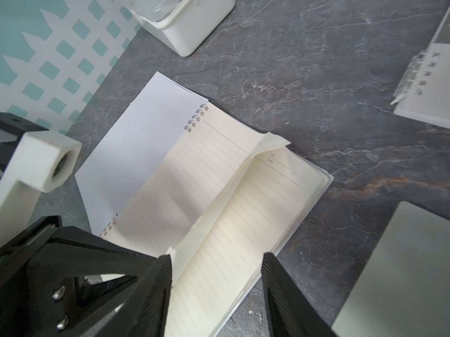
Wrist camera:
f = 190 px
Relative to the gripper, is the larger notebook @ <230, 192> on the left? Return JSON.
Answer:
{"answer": false}
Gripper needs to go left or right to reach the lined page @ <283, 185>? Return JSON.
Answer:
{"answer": "right"}
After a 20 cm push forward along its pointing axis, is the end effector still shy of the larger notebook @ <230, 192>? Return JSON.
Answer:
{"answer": false}
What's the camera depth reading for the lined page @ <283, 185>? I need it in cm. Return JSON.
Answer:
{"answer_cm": 17.9}
